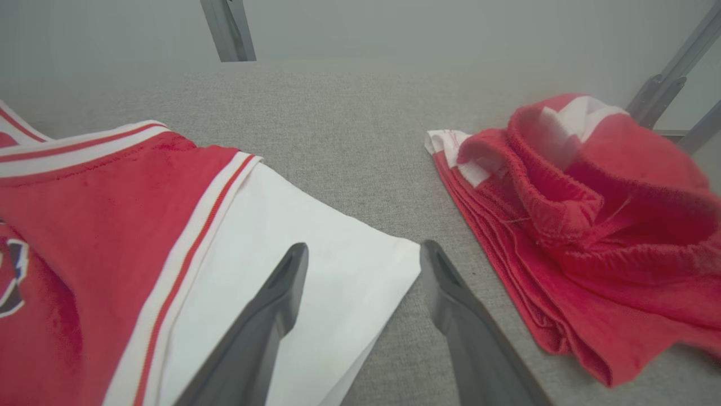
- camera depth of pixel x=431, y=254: 9.6 cm.
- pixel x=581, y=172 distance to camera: 13.2 cm.
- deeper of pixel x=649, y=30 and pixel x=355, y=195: Pixel x=649, y=30.
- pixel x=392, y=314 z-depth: 12.9 cm.
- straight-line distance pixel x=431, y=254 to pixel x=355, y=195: 8.2 cm.
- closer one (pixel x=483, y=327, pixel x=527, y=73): Pixel x=483, y=327.
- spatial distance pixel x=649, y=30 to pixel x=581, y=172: 78.9 cm.
